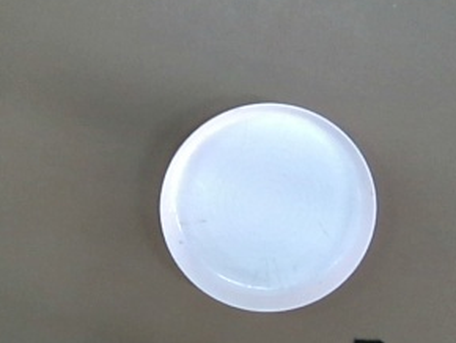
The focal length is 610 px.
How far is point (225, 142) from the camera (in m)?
0.520
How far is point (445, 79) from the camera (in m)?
0.513
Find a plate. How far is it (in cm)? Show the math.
Pixel: (269, 192)
Edge pixels: (161, 207), (376, 207)
Span in the image = 376 - 161 = 215 px
Actual span ~ 18.3 cm
Depth = focal length * actual span / span in the image = 610 * 18.3 / 215 = 51.9 cm
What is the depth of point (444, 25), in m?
0.507
